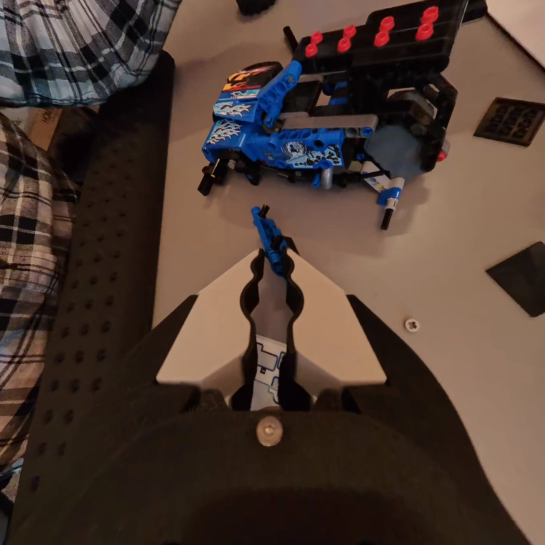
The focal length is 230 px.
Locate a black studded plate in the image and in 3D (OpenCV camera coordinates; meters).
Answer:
[511, 121], at (0.164, -0.103, 0.157)

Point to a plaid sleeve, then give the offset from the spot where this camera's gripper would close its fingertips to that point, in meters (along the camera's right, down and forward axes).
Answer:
(73, 44), offset (-0.164, -0.173, 0.036)

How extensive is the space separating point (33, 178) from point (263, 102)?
8.33 inches

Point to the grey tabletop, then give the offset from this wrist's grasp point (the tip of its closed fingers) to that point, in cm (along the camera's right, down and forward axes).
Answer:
(413,265), offset (9.3, 1.0, -0.1)

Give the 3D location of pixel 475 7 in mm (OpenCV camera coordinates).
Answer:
(161, -211, 182)

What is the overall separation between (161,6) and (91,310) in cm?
26.6

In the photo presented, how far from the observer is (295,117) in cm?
13.8

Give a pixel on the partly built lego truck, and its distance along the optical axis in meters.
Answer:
(324, 118), 0.129 meters

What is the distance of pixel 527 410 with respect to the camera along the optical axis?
0.117m

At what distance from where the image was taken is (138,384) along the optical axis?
62mm

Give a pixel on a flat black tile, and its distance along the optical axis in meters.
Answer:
(524,277), 0.130 meters

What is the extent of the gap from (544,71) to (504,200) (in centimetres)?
10.5

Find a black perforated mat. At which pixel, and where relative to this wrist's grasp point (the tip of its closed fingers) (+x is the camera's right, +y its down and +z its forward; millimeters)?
[112, 236], offset (-152, -20, 63)

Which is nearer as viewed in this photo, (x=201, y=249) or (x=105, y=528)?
(x=105, y=528)

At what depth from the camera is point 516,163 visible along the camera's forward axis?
0.491 ft

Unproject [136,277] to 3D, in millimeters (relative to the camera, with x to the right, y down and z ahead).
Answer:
(-120, 4, 201)

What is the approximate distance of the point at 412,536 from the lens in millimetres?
37

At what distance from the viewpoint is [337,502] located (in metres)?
0.040

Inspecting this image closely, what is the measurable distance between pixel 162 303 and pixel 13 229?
0.133 metres

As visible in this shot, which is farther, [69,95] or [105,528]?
[69,95]

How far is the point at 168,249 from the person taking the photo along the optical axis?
21.8 centimetres

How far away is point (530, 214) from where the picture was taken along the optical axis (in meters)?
0.140

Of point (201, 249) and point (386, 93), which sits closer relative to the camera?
point (386, 93)
